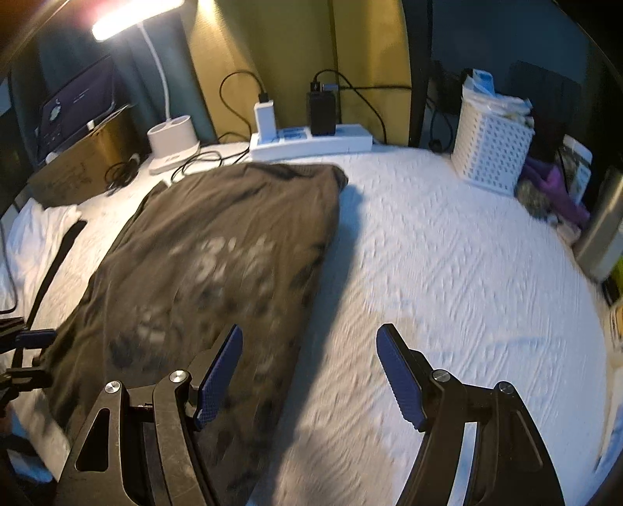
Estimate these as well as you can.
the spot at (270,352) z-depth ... 14.8 centimeters
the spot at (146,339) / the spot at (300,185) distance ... 20.4 centimeters
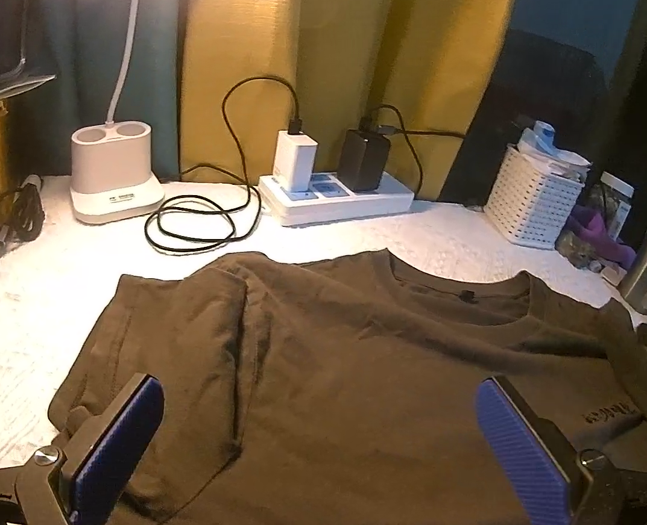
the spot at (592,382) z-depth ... 27.5 centimeters
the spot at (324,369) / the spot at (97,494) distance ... 19.5 centimeters
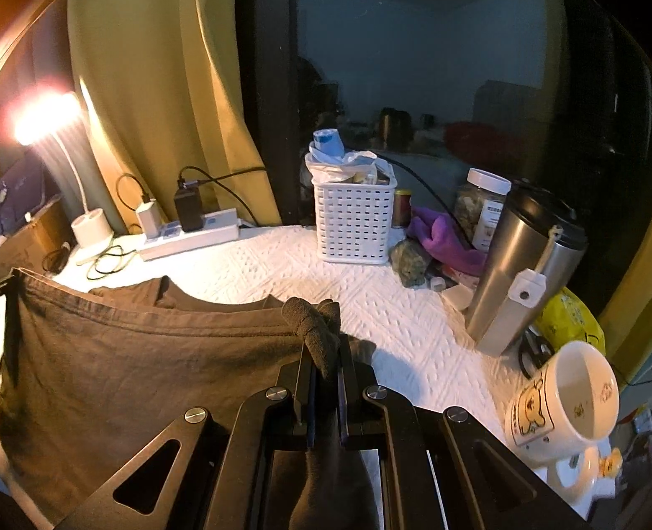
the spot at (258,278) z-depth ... 33.4 centimeters
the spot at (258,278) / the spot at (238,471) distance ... 30.2 centimeters
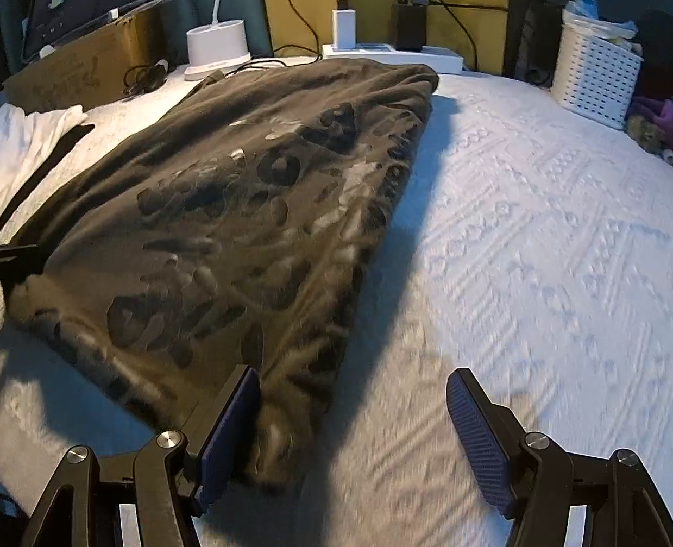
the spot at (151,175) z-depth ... 18.8 centimeters
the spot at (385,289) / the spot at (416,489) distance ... 9.1 centimeters
